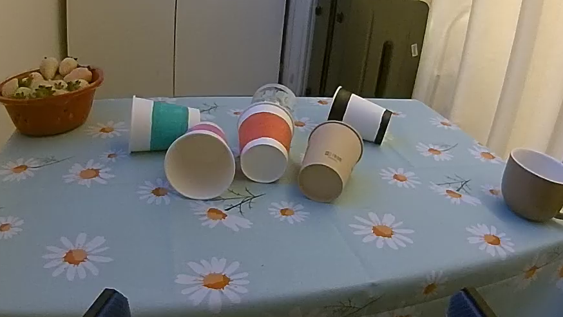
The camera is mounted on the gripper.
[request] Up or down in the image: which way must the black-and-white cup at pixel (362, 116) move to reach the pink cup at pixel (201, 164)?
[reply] down
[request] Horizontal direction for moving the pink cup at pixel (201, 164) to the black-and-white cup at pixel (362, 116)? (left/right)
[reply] right
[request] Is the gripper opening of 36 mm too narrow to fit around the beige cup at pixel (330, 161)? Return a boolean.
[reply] True
